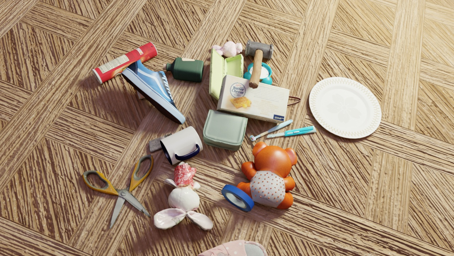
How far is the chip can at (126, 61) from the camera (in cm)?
107.7
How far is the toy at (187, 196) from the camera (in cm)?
86.1
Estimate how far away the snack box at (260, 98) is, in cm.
99.7
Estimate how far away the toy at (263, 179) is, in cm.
90.9
